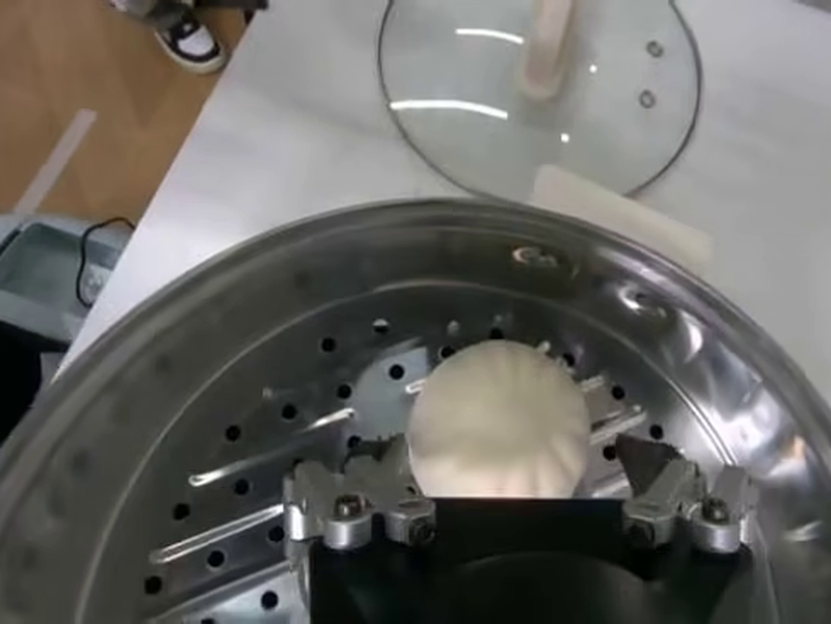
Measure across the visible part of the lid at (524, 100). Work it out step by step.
Physical size ~ 27.0 cm
Edges: (387, 100), (697, 100)
Size in the image = 697 - 387 = 310 px
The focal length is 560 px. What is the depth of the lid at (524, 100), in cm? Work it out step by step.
Distance = focal length * physical size / size in the image = 560 * 27.0 / 310 = 48.8 cm
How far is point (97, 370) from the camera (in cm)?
17.1
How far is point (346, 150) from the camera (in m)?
0.45
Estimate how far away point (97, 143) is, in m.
1.23
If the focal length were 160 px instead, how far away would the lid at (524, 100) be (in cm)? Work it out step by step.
Distance = focal length * physical size / size in the image = 160 * 27.0 / 310 = 13.9 cm
